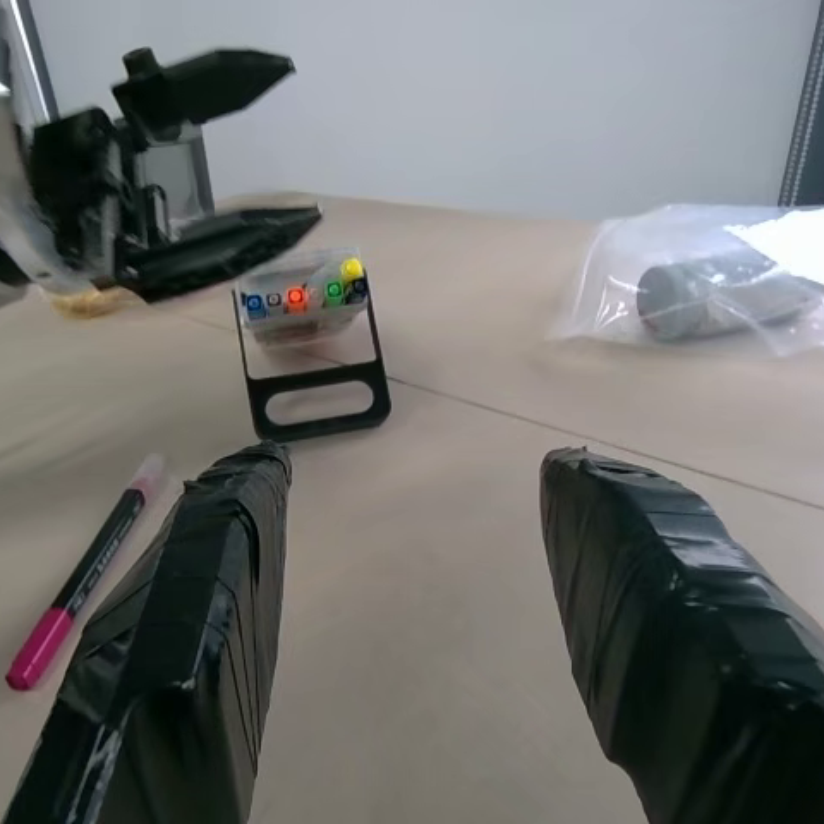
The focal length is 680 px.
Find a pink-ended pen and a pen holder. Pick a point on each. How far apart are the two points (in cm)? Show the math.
Pink-ended pen: pixel (40, 648), depth ≈ 25.2 cm
Pen holder: pixel (304, 304), depth ≈ 35.5 cm
Offset in the image plane ≈ 17.2 cm
Depth offset = 35.5 − 25.2 = 10.3 cm
Total distance = √(offset in the image plane² + depth offset²) = √(17.2² + 10.3²) = 20.0 cm
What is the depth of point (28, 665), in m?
0.246
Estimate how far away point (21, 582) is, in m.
0.297
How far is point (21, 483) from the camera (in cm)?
36.4
